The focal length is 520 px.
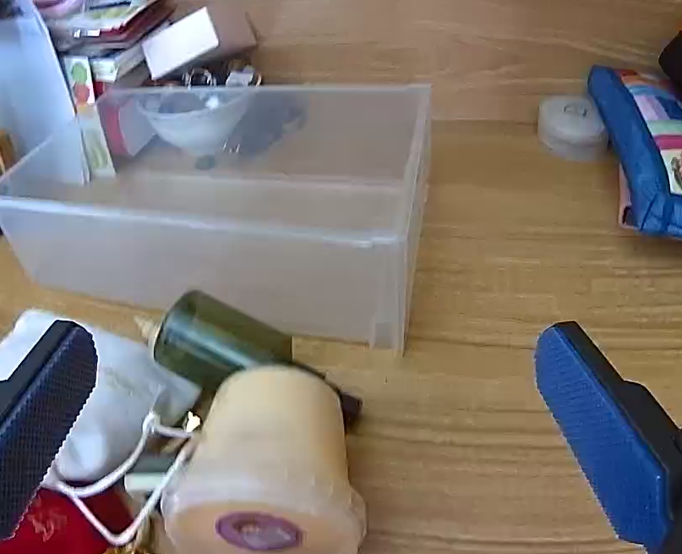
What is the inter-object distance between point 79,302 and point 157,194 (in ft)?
0.39

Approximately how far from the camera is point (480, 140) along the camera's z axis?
1.359 ft

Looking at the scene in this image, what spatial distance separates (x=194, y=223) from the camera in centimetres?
22.9

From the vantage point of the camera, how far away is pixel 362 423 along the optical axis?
233mm

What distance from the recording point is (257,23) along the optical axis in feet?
1.37

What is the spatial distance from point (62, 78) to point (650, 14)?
0.49 m

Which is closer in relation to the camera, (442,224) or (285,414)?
(285,414)

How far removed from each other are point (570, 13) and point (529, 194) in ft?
0.53

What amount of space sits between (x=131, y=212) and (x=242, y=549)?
6.35 inches

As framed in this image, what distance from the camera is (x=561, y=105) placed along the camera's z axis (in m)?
0.39

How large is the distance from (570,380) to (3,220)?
1.016 feet

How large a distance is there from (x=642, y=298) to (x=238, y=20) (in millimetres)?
377

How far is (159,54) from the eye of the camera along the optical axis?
0.38 metres

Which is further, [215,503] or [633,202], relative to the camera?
[633,202]

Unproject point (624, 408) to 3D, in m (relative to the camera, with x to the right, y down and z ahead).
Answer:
(0.048, 0.024, 0.078)

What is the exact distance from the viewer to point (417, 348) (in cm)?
26.4

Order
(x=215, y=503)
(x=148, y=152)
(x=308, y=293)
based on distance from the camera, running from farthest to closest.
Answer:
(x=148, y=152), (x=308, y=293), (x=215, y=503)

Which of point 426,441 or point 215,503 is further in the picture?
point 426,441

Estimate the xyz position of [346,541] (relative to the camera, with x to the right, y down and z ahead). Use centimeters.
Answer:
(0.3, 8.8, 15.6)

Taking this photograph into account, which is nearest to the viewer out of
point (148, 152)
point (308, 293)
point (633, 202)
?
point (308, 293)

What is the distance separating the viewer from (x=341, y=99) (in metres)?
0.34

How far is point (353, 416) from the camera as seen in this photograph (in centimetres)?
22.9

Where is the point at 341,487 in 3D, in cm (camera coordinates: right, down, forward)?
(0.1, 6.6, 15.4)
